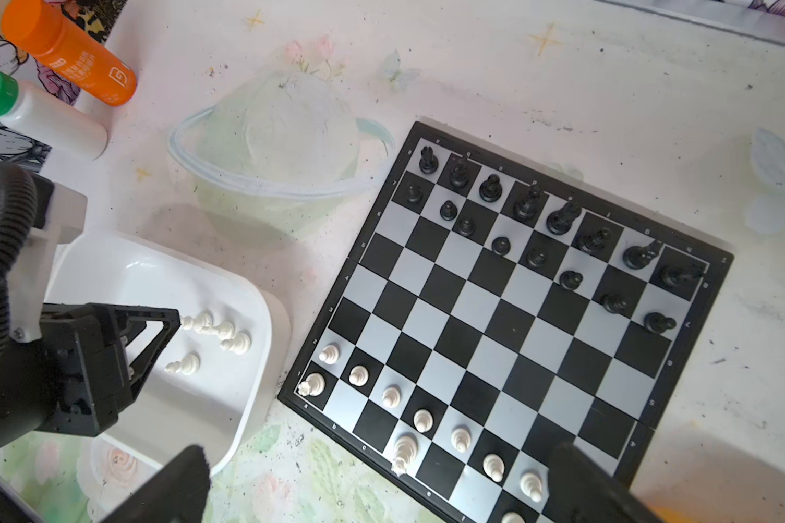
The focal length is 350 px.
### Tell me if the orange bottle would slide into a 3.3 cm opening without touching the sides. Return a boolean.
False

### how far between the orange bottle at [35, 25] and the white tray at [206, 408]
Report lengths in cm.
39.0

